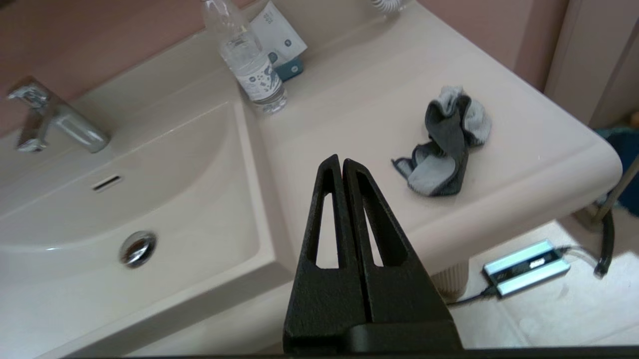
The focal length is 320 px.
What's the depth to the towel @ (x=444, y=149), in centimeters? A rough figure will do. Maybe 34 cm.
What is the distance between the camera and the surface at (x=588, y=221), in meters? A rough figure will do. Around 1.02 m.
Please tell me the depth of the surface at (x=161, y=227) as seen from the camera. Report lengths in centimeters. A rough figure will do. Maybe 57 cm.
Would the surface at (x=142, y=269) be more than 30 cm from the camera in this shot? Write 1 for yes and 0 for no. 1
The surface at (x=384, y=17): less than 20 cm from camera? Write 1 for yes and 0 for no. 0
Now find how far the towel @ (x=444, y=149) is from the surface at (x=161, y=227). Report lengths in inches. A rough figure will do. ~19 in
